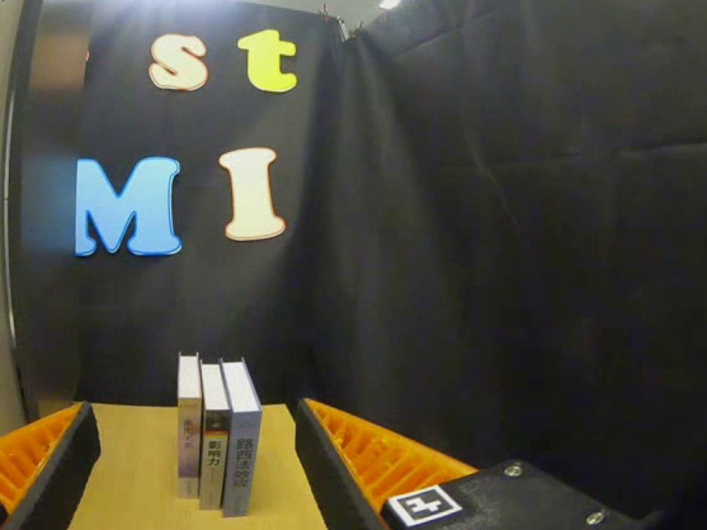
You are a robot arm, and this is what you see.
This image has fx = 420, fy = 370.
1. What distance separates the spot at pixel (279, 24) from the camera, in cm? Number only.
114.1
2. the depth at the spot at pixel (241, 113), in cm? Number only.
104.1
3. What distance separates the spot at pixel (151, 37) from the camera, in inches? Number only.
35.6
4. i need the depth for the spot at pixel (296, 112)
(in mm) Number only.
1123
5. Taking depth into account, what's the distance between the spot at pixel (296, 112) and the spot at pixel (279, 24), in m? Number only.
0.402
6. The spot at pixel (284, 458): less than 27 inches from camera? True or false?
true
